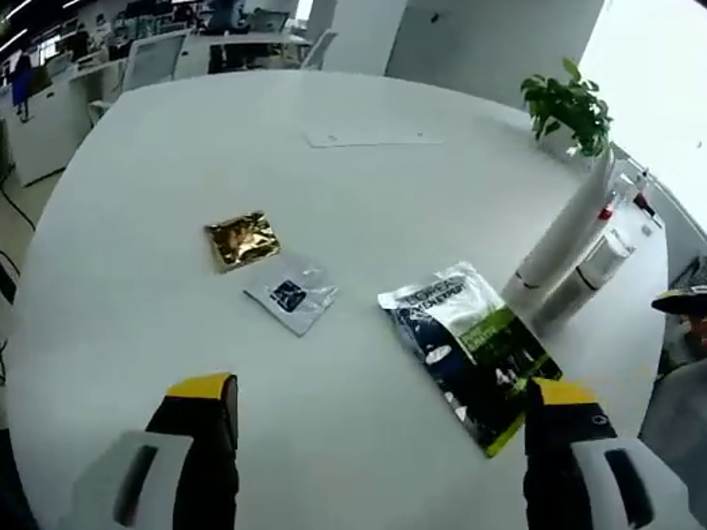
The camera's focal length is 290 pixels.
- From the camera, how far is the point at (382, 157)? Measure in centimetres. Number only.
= 41.6
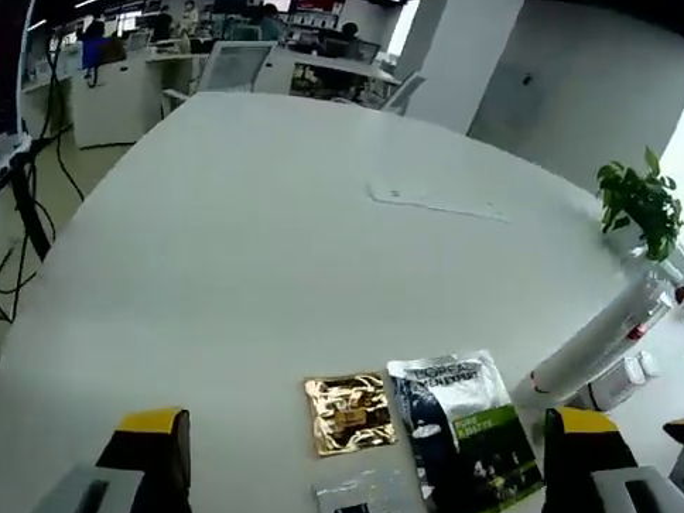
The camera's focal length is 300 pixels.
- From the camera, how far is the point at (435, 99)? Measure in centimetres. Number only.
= 259.2
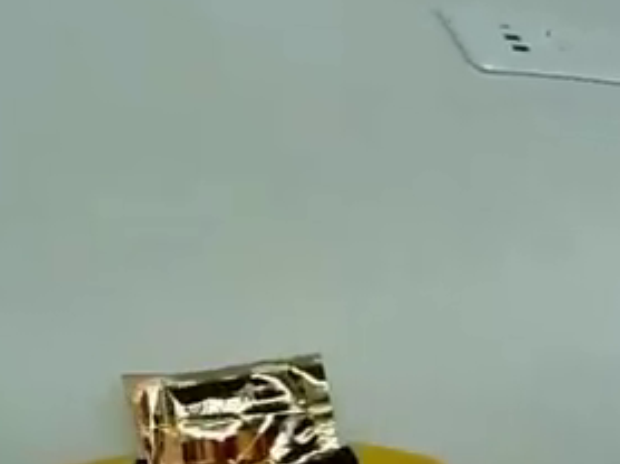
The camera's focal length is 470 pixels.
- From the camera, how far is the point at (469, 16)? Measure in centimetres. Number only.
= 24.9
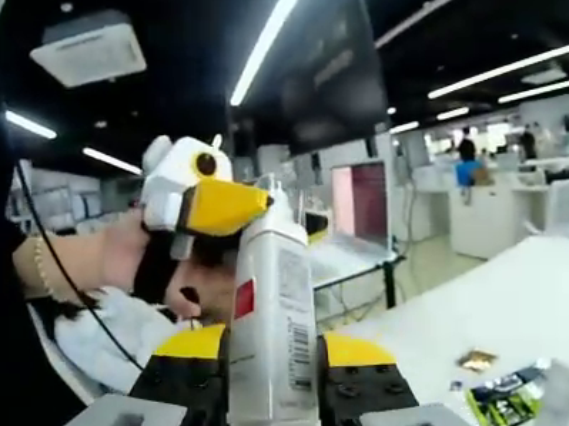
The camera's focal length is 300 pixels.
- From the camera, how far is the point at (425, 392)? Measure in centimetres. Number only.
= 37.9
